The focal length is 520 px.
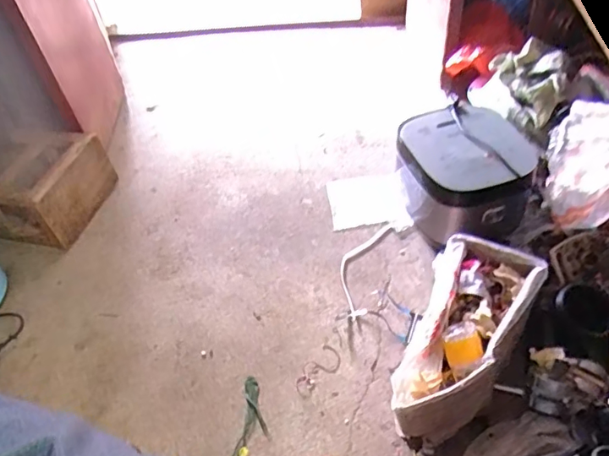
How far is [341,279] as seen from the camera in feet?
4.048

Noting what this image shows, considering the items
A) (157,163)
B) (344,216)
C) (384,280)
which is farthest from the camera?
(157,163)

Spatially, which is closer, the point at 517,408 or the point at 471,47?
the point at 517,408

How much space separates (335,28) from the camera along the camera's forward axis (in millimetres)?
2149

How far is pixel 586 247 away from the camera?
3.633ft

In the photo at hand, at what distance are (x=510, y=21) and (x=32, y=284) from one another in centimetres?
155.4

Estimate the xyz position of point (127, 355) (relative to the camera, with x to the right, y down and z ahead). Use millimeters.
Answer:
(-391, 283, 1142)

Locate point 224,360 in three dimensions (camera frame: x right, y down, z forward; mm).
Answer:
(-173, 286, 1117)

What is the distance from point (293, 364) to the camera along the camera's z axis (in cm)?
110.0

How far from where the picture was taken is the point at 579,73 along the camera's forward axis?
1.337 m

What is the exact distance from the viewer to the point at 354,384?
3.455 ft

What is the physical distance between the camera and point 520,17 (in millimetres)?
1620

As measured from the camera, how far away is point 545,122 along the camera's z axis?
3.968ft

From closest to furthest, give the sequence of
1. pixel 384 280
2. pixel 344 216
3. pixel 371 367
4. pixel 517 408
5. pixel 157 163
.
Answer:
pixel 517 408 → pixel 371 367 → pixel 384 280 → pixel 344 216 → pixel 157 163

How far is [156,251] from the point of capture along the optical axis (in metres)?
1.350

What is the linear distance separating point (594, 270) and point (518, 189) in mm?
239

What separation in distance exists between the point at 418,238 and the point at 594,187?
41.4 cm

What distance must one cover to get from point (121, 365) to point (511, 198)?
36.34 inches

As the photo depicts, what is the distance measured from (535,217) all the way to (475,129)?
0.263m

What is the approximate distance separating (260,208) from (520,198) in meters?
0.671

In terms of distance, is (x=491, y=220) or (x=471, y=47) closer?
(x=491, y=220)

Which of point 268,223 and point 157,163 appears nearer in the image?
point 268,223

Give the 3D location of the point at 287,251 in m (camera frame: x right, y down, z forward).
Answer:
(-0.044, 0.059, 1.317)
